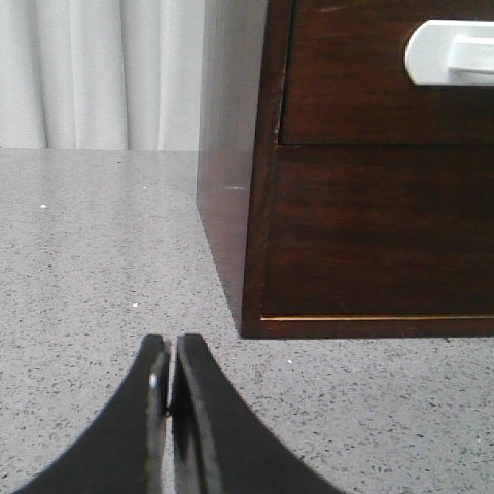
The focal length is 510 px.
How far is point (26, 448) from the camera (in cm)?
22.5
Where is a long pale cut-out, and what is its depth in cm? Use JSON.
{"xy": [455, 53], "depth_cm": 24.3}
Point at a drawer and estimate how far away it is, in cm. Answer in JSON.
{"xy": [378, 93], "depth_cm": 25.6}
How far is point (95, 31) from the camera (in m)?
0.699
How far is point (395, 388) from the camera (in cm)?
26.7
